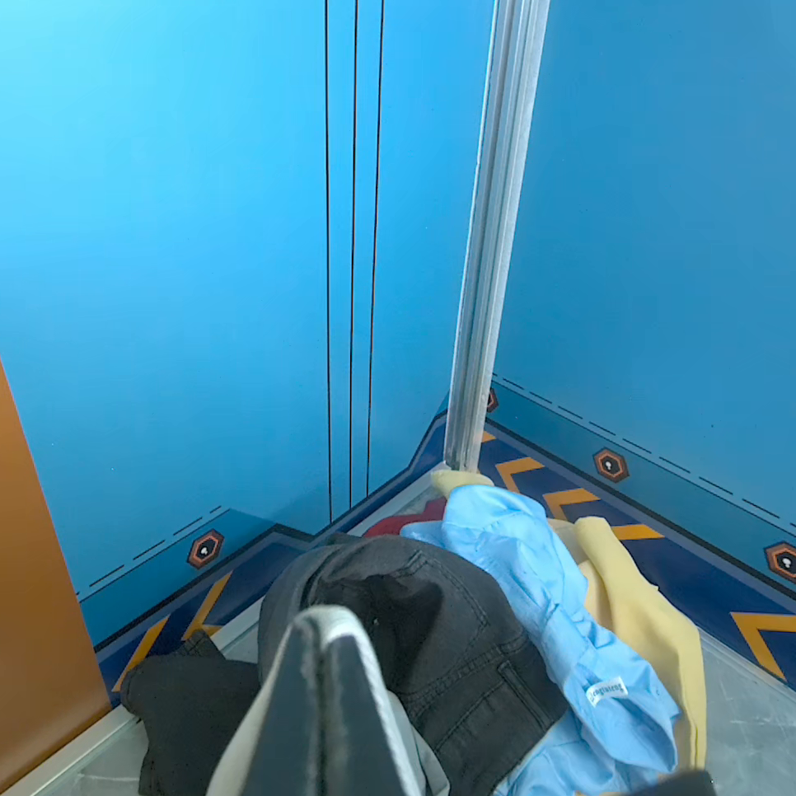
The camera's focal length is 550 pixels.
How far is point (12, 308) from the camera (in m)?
0.401
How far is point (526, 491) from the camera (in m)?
0.866
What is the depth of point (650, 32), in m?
0.556
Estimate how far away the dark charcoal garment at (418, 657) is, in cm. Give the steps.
True size ≈ 25.3 cm
Opposite edges: (293, 563), (534, 744)
Size in pixels = √((534 − 293)² + (744 − 563)²) = 301 px
Distance = focal length × true size ÷ size in pixels = 550 × 25.3 ÷ 301 = 46.2 cm
